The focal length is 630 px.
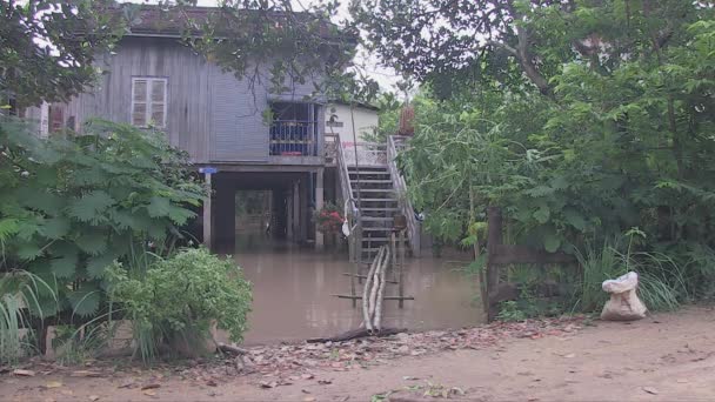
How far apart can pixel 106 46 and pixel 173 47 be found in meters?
11.5

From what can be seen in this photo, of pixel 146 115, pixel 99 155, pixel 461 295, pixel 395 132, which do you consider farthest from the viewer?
pixel 395 132

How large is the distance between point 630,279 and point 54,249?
5.66 m

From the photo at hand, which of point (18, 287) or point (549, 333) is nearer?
point (18, 287)

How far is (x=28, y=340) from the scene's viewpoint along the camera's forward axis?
548 cm

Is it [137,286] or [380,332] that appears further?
[380,332]

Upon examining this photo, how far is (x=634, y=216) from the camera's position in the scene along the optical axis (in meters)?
7.73

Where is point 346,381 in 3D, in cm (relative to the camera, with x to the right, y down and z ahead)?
(-8, 137, 478)

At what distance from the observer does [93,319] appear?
18.4ft

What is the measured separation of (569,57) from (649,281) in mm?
4807

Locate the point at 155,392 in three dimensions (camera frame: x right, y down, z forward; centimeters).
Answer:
(-145, 137, 452)

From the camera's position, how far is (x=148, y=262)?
586cm

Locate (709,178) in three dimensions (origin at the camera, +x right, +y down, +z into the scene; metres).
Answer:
(4.24, -0.28, 7.59)

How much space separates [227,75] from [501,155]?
1231 centimetres

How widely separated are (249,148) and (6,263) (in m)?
13.4

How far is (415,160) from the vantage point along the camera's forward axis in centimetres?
795

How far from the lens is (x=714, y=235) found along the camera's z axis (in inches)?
307

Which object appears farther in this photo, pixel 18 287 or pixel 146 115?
pixel 146 115

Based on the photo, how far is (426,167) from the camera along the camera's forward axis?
8.03 m

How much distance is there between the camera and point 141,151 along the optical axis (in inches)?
244

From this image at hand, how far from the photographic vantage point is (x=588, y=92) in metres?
7.64

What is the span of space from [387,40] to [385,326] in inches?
261

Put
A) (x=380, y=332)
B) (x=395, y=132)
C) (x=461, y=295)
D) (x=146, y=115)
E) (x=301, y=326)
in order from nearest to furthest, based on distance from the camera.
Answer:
(x=380, y=332)
(x=301, y=326)
(x=461, y=295)
(x=146, y=115)
(x=395, y=132)
